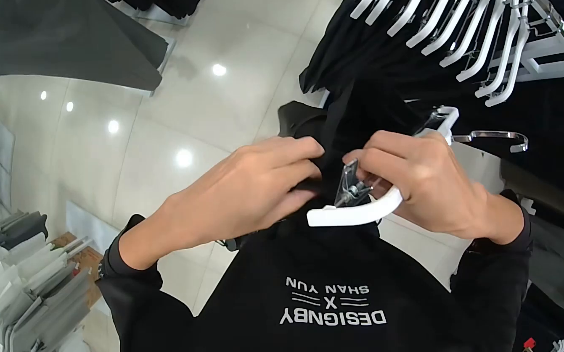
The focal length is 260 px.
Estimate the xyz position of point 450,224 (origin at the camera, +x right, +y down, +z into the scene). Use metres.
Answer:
(0.140, 0.039, 0.179)

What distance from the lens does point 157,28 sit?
4.540 feet

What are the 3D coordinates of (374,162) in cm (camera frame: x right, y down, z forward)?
(7.2, -1.1, 19.3)

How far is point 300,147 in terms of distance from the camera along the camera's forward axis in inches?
8.47

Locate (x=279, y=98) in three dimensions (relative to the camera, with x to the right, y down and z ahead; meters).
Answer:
(-0.017, -0.439, 1.418)

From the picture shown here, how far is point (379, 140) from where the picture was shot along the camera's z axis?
0.20m

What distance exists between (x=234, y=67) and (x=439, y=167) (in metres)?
1.48

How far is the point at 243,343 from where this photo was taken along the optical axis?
0.22 metres

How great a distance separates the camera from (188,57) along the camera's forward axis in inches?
55.73

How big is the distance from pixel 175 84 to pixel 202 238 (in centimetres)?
149.2

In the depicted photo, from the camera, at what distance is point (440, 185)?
0.532ft

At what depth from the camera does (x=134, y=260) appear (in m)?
0.26

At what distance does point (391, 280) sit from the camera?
0.29 metres

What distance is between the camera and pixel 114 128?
4.553ft
